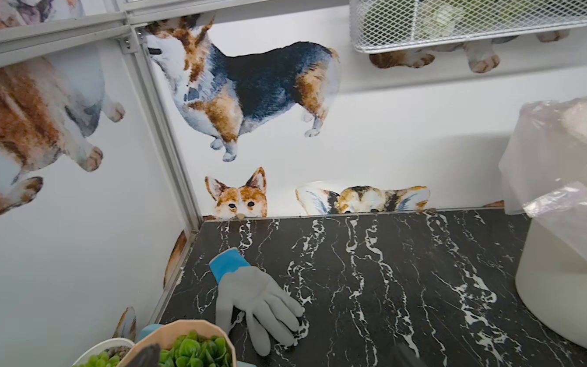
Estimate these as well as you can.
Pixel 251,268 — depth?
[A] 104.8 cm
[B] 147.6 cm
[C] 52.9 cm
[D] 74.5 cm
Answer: C
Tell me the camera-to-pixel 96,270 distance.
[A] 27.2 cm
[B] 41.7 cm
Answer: B
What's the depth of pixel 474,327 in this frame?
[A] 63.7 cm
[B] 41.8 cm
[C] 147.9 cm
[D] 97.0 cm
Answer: B
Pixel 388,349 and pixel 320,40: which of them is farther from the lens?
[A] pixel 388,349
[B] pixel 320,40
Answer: B
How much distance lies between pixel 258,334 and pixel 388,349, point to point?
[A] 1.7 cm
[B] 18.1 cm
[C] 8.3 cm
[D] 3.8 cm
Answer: B
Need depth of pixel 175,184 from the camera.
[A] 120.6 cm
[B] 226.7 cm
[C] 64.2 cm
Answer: C
